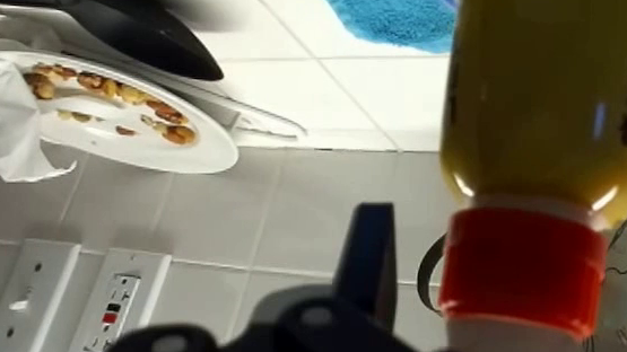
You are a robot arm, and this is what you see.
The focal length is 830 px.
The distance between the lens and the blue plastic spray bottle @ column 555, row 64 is 15.1 centimetres.
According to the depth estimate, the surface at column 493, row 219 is 15.5 centimetres from the camera.
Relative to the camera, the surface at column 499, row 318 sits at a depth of 15.3 centimetres.
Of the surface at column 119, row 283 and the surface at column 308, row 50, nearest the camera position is the surface at column 308, row 50.
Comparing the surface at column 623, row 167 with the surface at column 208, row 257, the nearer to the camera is the surface at column 623, row 167.
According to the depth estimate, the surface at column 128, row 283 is 80.6 centimetres from the camera.
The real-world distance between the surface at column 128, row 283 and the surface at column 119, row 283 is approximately 1.1 centimetres.
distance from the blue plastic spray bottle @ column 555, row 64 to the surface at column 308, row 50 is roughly 44.5 centimetres
